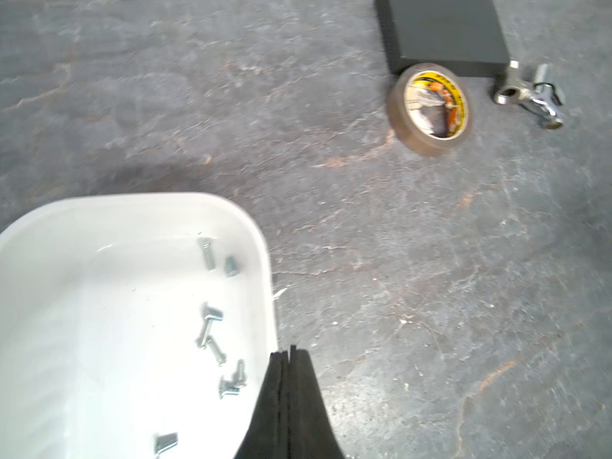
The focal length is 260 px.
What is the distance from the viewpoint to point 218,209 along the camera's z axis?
0.564 ft

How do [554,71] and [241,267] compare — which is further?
[554,71]

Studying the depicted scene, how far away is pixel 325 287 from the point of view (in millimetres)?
246

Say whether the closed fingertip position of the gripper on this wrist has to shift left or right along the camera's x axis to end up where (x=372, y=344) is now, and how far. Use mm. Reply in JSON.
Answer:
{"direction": "right", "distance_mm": 69}

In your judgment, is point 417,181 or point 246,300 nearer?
point 246,300

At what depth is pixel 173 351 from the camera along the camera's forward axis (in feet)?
0.654

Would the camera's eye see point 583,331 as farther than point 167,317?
Yes

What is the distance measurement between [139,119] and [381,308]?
11.14 inches

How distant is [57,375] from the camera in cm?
17.1

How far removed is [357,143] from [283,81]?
10.1cm

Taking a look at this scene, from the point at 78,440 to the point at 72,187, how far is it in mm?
179

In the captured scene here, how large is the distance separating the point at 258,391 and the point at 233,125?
0.226 meters

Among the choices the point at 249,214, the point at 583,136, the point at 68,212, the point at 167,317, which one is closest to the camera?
the point at 68,212

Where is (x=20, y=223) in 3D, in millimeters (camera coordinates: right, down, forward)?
(-163, -3, 134)

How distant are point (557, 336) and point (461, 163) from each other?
0.209 meters

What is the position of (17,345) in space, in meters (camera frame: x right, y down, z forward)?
(-0.176, 0.066, 0.144)

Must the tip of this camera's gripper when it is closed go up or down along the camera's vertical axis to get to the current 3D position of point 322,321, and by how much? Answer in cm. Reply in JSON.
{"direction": "down", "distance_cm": 3.1}

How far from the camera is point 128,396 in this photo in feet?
0.611

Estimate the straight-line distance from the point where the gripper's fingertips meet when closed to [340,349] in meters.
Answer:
0.159

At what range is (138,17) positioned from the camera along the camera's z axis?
0.778 ft

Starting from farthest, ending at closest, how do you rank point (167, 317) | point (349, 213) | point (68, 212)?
point (349, 213) → point (167, 317) → point (68, 212)

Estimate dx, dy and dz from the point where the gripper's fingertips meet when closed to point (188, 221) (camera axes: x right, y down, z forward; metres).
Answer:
(-0.084, -0.054, 0.097)

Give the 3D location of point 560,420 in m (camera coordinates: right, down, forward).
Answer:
(0.264, 0.187, 0.293)

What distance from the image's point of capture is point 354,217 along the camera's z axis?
0.266 meters

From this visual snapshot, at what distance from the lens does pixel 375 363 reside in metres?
0.247

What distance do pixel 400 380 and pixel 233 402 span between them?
15.3 cm

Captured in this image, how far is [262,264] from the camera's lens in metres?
0.169
